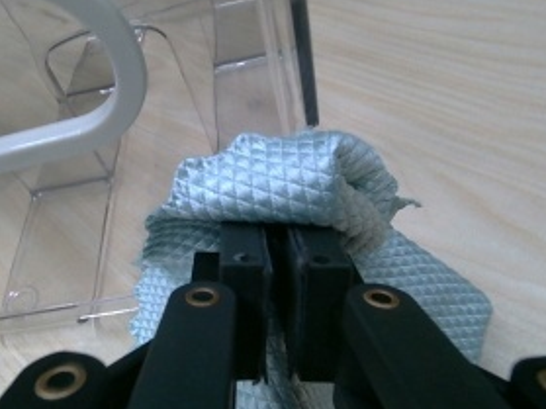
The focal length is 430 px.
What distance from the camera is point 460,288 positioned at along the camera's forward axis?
122 millimetres

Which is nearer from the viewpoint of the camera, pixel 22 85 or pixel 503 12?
pixel 503 12

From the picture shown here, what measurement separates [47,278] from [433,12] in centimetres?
25.9

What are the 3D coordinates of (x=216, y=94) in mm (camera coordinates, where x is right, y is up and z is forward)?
(-34, 64, 247)

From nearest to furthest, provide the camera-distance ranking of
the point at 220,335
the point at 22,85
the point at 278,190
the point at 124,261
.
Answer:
the point at 220,335 → the point at 278,190 → the point at 124,261 → the point at 22,85

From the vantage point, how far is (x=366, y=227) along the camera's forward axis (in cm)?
10.3

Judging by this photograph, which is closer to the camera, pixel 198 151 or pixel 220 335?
pixel 220 335

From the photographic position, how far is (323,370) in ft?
0.258

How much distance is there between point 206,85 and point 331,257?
201 mm

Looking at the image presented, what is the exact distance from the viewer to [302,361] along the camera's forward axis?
7.8 centimetres

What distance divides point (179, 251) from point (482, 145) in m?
0.150

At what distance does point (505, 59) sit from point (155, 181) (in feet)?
0.617

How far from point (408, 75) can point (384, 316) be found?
19.3 centimetres

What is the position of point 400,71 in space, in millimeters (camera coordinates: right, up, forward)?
(67, 71, 234)

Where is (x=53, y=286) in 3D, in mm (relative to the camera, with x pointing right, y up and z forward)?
(-99, -37, 181)

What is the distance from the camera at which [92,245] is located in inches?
7.56

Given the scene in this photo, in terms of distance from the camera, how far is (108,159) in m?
0.227

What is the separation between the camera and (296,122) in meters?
0.223

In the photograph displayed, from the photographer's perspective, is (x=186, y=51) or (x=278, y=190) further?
(x=186, y=51)

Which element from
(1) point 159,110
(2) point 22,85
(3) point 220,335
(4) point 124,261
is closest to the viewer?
(3) point 220,335

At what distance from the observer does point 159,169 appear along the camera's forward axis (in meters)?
0.217

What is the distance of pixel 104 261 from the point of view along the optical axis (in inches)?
7.32

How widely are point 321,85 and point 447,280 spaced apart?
146 millimetres
